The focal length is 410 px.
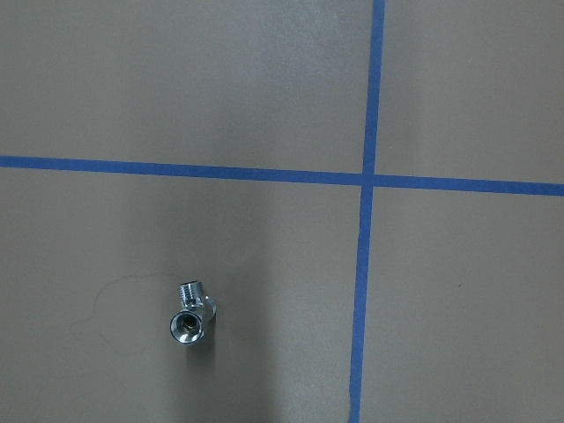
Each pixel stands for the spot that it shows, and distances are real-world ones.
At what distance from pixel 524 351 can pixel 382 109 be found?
236 mm

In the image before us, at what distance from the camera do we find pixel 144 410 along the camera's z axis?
35.4 centimetres

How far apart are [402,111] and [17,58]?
33.7cm

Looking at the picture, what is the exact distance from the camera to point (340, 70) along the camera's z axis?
1.125 ft

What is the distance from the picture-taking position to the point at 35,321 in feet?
1.170

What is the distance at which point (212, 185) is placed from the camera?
0.349 metres

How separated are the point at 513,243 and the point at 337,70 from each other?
0.207 meters

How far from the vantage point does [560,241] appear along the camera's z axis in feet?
1.107

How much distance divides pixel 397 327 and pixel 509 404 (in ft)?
0.375

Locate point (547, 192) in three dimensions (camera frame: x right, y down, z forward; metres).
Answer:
(0.221, -0.015, 0.337)

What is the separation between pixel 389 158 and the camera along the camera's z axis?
1.123ft

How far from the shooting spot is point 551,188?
0.337 meters

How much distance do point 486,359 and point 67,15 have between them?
464mm

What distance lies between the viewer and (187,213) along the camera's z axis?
0.350 meters

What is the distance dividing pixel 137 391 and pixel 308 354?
154 mm

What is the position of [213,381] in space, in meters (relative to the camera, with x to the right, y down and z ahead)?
(-0.059, 0.148, 0.351)

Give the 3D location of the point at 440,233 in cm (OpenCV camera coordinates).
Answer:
(13.3, 2.0, 34.1)

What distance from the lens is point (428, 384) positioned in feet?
1.127
